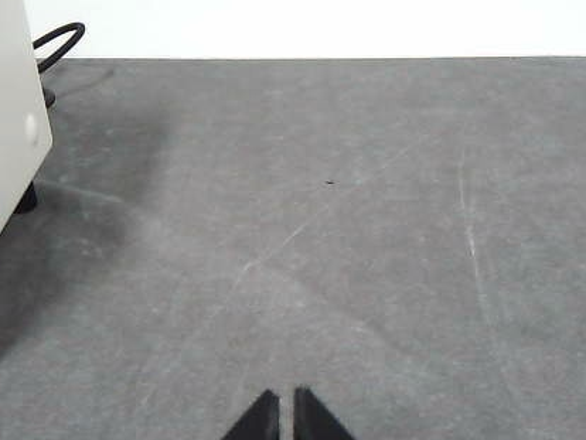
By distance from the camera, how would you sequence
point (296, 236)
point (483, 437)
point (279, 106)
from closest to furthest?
point (483, 437) < point (296, 236) < point (279, 106)

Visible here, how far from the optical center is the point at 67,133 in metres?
0.506

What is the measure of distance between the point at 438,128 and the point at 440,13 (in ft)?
0.632

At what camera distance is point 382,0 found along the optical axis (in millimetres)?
659

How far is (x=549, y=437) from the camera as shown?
0.255m

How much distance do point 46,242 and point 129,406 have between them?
0.145 meters

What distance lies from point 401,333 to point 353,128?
257mm

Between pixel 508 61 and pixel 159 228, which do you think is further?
pixel 508 61

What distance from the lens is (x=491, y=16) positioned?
671 millimetres

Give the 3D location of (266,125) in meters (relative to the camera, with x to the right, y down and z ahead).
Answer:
(-0.022, -0.078, 0.532)

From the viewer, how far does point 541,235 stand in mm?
388

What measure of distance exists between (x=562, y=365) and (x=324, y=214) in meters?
0.169

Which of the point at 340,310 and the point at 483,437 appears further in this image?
the point at 340,310

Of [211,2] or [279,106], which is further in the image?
[211,2]

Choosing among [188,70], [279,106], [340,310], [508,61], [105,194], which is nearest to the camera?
[340,310]

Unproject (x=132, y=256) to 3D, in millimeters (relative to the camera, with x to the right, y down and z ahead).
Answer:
(-91, 21, 361)

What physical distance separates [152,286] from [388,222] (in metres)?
0.152

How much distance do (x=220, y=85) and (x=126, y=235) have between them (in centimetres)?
27.3

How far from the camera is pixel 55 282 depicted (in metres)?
0.337

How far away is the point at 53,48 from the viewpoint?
0.636m

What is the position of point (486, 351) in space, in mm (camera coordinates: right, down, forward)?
(91, 62, 298)

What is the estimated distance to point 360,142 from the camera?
1.653 feet

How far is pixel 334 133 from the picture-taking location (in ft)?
1.697
